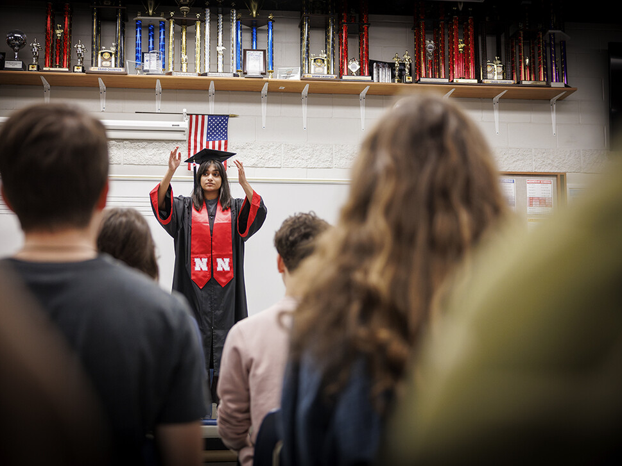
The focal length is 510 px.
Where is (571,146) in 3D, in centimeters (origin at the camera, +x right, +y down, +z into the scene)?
(226, -75, 444)

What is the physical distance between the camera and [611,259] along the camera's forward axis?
0.33m

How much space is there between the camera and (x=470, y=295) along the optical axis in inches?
15.4

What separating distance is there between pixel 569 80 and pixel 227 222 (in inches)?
131

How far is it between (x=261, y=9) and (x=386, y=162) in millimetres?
4075

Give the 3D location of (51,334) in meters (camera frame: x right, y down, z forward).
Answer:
(-0.36, 0.14, 0.70)

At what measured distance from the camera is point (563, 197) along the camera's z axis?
4265 mm

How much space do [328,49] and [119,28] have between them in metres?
1.63

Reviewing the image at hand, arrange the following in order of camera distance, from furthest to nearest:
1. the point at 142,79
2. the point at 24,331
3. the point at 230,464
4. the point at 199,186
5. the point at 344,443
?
the point at 142,79, the point at 199,186, the point at 230,464, the point at 24,331, the point at 344,443

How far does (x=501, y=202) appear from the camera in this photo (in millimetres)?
615

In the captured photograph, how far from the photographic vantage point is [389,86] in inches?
162

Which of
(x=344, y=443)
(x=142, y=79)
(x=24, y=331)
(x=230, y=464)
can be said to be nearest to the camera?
(x=344, y=443)

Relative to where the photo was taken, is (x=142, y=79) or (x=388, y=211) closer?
(x=388, y=211)

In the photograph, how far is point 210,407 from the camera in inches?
113

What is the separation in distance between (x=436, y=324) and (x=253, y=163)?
3.71 meters

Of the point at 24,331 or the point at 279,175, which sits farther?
the point at 279,175

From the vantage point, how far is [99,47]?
391 centimetres

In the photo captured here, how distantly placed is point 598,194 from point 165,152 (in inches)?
155

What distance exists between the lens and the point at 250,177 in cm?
407

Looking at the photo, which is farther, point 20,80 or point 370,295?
point 20,80

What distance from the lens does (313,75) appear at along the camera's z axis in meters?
3.99

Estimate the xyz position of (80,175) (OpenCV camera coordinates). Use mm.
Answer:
(-345, -86, 753)

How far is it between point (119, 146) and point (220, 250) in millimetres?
1424
